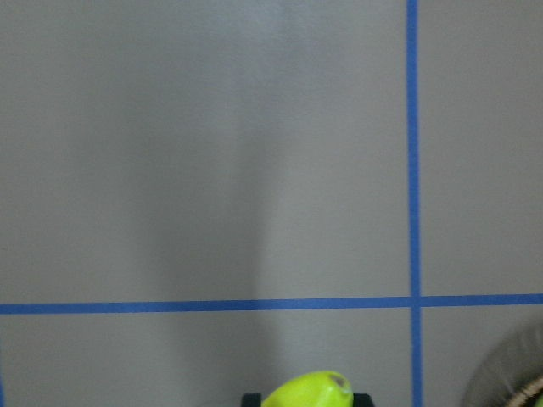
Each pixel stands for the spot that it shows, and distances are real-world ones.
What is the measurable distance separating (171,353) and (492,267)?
12.32 inches

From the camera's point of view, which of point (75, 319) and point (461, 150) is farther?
point (75, 319)

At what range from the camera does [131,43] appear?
1.171 ft

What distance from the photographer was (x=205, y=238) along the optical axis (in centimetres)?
36.8

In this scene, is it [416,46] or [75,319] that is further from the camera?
[75,319]

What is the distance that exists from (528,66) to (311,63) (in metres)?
0.193

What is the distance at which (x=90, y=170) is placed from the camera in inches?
14.44

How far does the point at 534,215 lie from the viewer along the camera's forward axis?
1.172 feet

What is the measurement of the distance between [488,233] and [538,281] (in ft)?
0.214

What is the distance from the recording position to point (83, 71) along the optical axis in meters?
0.360

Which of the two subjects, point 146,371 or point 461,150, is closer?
point 461,150

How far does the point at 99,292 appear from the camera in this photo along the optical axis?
14.76 inches

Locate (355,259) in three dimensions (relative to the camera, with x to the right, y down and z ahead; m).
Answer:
(0.079, 0.054, 0.365)

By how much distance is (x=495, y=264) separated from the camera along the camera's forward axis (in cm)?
36.1

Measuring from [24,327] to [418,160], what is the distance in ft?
1.341

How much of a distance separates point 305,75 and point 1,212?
0.315 meters

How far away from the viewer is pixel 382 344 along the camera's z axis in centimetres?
37.0

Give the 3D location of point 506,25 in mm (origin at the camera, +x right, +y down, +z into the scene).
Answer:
(208, -157, 345)

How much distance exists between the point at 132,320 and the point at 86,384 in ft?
0.265

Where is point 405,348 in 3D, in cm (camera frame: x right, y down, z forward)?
(12.6, 13.8, 37.0)

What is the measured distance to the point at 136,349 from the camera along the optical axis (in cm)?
37.8
